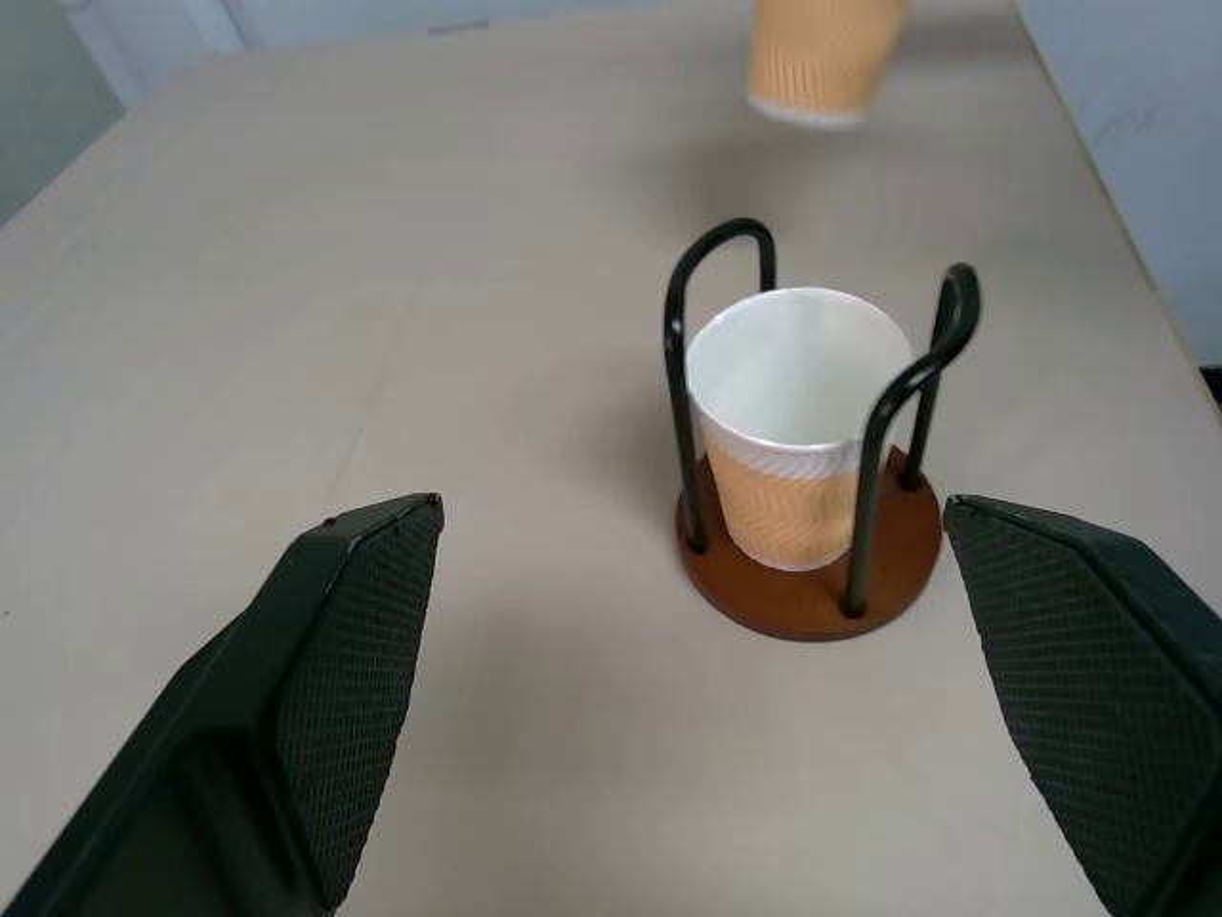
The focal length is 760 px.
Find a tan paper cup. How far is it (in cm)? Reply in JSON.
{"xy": [791, 367], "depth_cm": 26.9}
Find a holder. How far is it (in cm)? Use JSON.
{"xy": [842, 600], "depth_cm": 26.5}
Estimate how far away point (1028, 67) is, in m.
0.473
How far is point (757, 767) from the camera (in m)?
0.254
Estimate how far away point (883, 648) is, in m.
0.272
